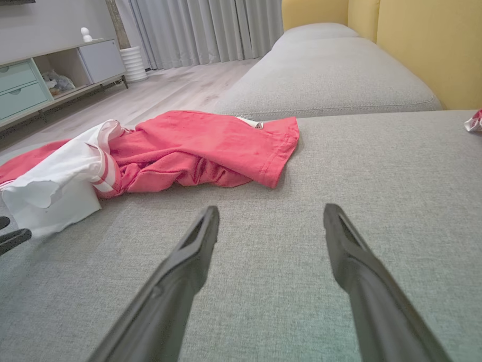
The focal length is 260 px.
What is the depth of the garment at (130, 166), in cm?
24.8
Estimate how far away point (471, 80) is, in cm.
52.6
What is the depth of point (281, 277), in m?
0.172
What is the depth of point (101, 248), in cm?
21.3
